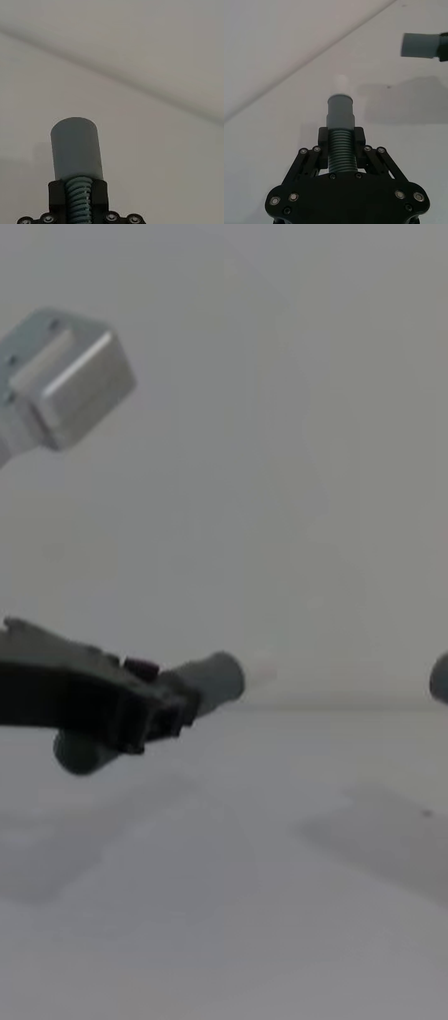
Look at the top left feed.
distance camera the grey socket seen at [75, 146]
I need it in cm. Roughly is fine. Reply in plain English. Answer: I'd estimate 16 cm.
